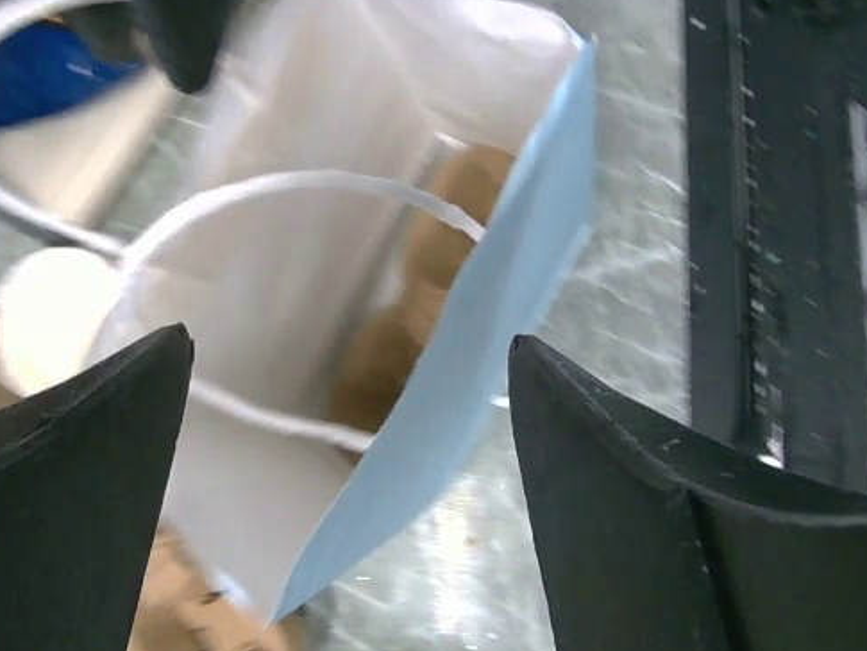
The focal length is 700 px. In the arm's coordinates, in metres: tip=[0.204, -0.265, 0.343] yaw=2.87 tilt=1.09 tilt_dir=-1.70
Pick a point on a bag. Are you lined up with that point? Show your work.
Bag: at (370, 72)
Where the gripper would land, going straight down: (498, 387)
Offset right in the image ≈ -0.042 m
Offset up in the image ≈ 0.144 m
Image right, in the arm's axes = (cos(yaw), sin(yaw)) = (cos(2.87), sin(2.87)) = (-0.963, 0.268)
Image up, in the arm's axes = (-sin(yaw), cos(yaw)) = (-0.268, -0.963)
Move = offset right * image right + offset up * image up = -0.042 * (-0.963, 0.268) + 0.144 * (-0.268, -0.963) = (0.002, -0.150) m
New position = tip + move = (0.204, -0.265) + (0.002, -0.150) = (0.206, -0.415) m
Distance to move = sqrt(0.002^2 + (-0.150)^2) = 0.150 m
Lined up (within 0.02 m)? 0.150 >= 0.02, so no
